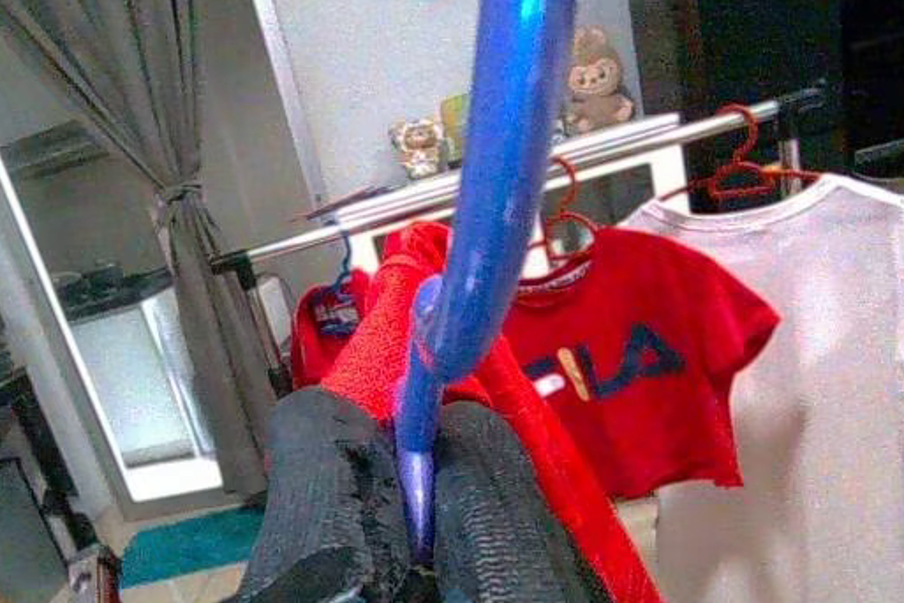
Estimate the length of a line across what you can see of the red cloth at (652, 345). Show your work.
Real size ~ 31.7 cm
Edge pixels: (588, 253), (739, 471)
Apparent size = sqrt((739 - 588)**2 + (471 - 253)**2) = 265 px
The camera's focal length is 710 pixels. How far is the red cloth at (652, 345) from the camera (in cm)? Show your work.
Distance from the camera = focal length * real size / apparent size = 710 * 31.7 / 265 = 84.9 cm
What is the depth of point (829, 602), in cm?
95.3
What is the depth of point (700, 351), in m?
0.800
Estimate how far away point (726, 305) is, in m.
0.770
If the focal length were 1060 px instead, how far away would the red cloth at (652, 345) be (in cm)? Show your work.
Distance from the camera = focal length * real size / apparent size = 1060 * 31.7 / 265 = 126.8 cm
